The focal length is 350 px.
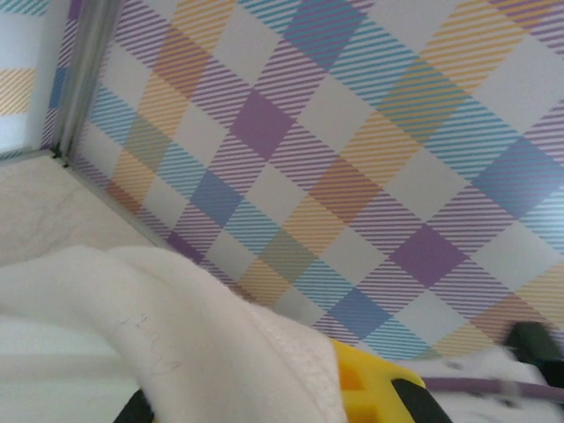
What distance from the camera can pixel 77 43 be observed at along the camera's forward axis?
596 millimetres

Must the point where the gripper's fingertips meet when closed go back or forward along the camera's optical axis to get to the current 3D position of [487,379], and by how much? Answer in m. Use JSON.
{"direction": "forward", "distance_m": 0.103}

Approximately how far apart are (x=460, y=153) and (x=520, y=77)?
114mm

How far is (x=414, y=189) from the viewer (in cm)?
53.0

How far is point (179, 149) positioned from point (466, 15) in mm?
493

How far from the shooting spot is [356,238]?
59.5 centimetres

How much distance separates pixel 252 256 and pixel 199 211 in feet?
0.457

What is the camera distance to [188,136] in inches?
24.98

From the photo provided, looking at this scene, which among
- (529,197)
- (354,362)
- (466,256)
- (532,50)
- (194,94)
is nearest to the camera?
(354,362)

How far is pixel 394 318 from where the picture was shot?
630mm

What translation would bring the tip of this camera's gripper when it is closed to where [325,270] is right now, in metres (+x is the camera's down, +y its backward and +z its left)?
(0.073, -0.549, -0.089)

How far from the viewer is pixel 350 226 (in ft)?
1.937

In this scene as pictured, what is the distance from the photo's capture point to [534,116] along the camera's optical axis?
0.442m

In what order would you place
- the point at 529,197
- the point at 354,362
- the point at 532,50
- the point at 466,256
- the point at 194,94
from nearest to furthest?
1. the point at 354,362
2. the point at 532,50
3. the point at 529,197
4. the point at 466,256
5. the point at 194,94

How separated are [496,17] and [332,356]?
50.6 cm

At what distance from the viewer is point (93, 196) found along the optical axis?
26.11 inches

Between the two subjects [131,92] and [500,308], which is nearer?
[500,308]

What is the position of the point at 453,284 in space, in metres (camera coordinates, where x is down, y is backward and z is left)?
(0.118, -0.567, -0.291)

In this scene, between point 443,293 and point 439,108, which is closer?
point 439,108

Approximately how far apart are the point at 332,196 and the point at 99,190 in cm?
46.5

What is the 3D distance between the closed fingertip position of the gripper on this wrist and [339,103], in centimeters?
48.1

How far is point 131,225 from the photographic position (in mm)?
677

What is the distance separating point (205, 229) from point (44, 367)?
0.537m

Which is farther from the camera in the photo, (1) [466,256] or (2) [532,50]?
(1) [466,256]

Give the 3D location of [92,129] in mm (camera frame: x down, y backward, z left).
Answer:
(-171, -705, 379)

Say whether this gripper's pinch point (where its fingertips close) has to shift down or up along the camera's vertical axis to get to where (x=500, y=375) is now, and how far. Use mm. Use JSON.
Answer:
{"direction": "down", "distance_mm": 58}

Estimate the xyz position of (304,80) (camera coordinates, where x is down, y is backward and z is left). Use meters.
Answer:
(-0.201, -0.525, -0.042)
